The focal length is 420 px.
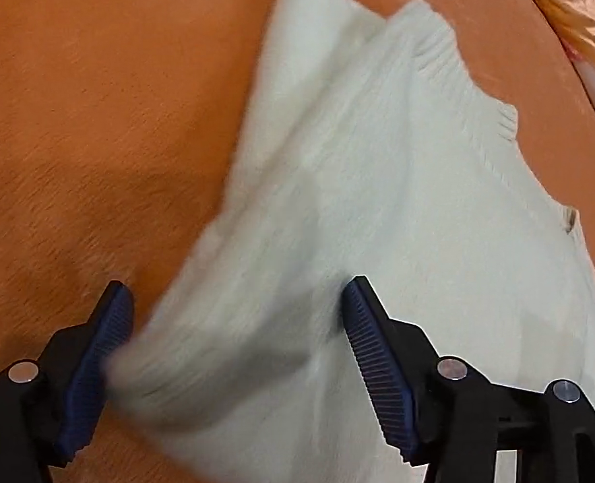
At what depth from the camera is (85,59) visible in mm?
119

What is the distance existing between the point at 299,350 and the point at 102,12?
13.7 centimetres

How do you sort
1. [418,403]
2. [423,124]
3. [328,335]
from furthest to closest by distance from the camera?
[423,124]
[328,335]
[418,403]

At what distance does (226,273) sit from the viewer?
10.5 centimetres

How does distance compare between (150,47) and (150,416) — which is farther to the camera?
(150,47)

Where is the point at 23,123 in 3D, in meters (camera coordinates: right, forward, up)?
(-0.083, 0.103, 0.034)

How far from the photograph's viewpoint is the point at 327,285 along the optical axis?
130 mm

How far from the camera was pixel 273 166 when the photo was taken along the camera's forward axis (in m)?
0.12

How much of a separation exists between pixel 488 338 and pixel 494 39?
1.149 ft

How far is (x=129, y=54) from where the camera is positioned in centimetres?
13.0

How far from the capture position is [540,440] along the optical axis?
6.7cm

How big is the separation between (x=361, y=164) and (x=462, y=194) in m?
0.09

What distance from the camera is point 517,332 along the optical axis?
218 millimetres

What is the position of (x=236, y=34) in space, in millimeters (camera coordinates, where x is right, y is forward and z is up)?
(-25, 162, 89)

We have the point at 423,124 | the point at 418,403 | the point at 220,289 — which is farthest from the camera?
the point at 423,124

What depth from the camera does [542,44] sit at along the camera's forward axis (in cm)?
58.0

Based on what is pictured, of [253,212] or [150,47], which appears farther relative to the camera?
[150,47]

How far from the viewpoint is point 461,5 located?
35.4 cm

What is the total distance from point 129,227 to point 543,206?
11.79 inches

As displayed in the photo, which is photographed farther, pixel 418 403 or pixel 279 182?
pixel 279 182

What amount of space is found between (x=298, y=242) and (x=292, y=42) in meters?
0.09

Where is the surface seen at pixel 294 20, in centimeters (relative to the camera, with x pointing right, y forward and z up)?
(0.1, 15.9, 9.2)

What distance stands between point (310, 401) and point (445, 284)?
0.09 meters
